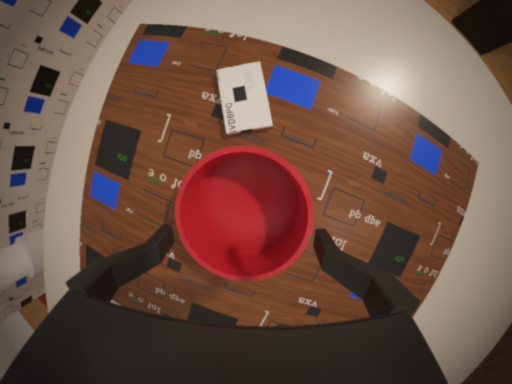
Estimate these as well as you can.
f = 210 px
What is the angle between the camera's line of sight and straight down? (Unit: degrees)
8
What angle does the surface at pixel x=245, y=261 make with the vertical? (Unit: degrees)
0
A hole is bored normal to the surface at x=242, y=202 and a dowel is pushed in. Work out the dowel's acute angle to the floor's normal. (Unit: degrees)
0
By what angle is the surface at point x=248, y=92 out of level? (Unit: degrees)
0
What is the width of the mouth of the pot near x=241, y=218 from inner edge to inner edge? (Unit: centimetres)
10.2
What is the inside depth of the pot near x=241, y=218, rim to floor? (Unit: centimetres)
4.5
